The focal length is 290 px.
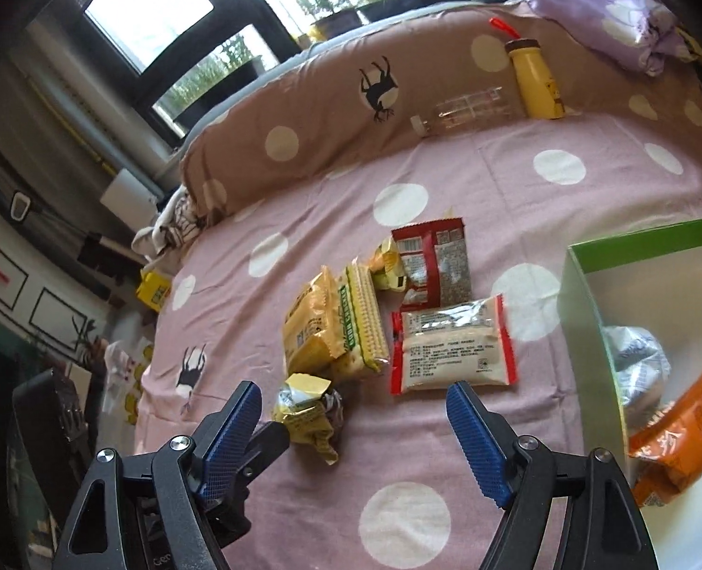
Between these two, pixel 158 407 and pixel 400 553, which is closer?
pixel 400 553

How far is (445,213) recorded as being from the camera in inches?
11.61

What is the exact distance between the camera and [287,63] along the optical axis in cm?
45.0

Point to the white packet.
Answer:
(454,350)

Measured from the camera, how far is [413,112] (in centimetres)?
40.7

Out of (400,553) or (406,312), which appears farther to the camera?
(406,312)

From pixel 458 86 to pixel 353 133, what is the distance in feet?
0.658

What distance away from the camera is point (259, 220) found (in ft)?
1.535

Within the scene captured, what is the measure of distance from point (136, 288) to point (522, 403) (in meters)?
1.458

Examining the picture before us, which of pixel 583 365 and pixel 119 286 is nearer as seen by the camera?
pixel 583 365

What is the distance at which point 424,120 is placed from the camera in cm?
40.1

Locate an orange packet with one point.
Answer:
[681,422]

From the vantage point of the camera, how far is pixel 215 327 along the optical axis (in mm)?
366

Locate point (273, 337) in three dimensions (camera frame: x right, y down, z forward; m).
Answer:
(-0.087, 0.058, 0.310)

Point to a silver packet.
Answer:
(639,362)

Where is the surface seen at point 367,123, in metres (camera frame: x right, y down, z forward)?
(0.026, -0.279, 0.440)

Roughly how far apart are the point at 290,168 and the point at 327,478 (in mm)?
504

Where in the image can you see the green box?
(587, 277)

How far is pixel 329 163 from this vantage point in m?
0.499

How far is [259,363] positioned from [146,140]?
4.085 ft

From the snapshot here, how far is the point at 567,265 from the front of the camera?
147mm
